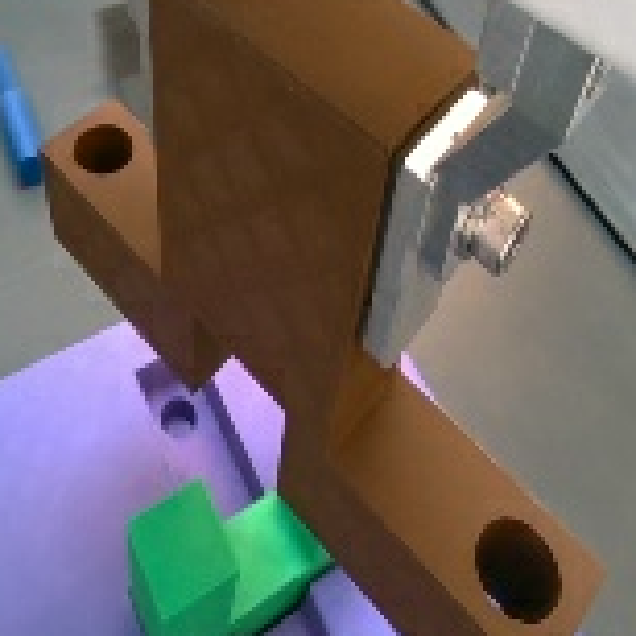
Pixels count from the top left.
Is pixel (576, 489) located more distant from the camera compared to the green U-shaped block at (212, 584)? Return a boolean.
True
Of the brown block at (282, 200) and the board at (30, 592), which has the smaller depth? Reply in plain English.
Depth-wise, of the brown block at (282, 200) and the board at (30, 592), the nearer is the brown block.
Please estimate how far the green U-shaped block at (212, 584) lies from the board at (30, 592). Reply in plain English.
The distance of the green U-shaped block at (212, 584) from the board at (30, 592) is about 9 cm.
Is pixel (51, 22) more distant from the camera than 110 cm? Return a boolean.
False
